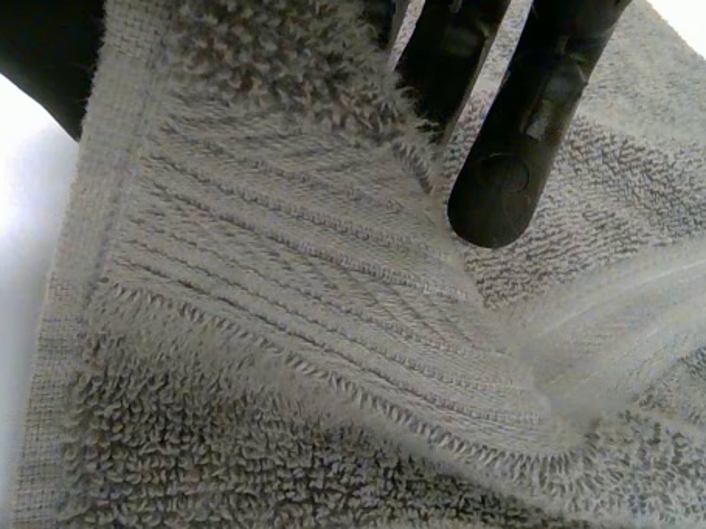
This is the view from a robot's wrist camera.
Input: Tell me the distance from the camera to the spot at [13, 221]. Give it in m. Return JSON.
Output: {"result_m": 0.112}
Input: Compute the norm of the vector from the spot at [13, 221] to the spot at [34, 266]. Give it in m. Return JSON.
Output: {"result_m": 0.010}
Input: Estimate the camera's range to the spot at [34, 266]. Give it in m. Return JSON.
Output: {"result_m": 0.111}
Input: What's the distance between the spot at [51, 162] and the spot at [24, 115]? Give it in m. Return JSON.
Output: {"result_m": 0.013}
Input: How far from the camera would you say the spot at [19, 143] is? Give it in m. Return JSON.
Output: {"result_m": 0.119}
